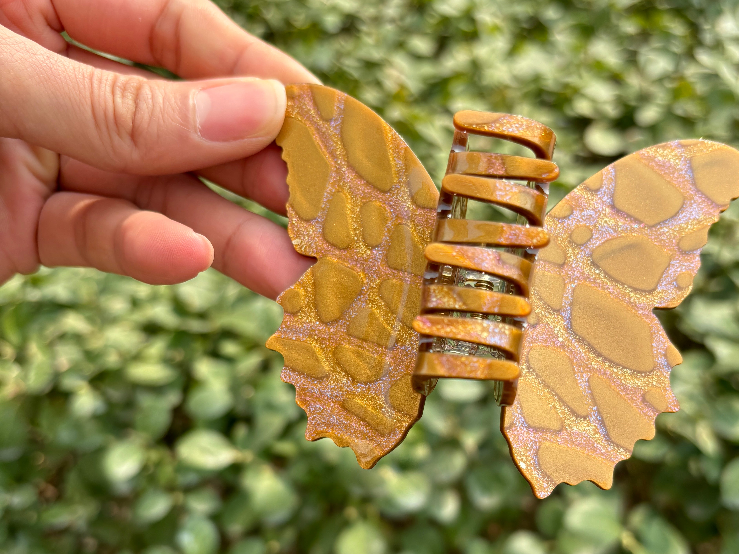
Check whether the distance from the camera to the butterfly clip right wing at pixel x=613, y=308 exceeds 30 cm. no
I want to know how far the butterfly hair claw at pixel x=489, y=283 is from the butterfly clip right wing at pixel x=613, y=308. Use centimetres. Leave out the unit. 3
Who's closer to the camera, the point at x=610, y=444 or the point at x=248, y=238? point at x=610, y=444
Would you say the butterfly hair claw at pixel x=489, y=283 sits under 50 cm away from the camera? yes
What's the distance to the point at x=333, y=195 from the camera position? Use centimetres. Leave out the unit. 24
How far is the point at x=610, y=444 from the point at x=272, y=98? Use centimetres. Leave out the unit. 11
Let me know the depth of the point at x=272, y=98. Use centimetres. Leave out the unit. 25
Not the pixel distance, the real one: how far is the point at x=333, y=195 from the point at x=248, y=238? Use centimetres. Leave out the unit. 5
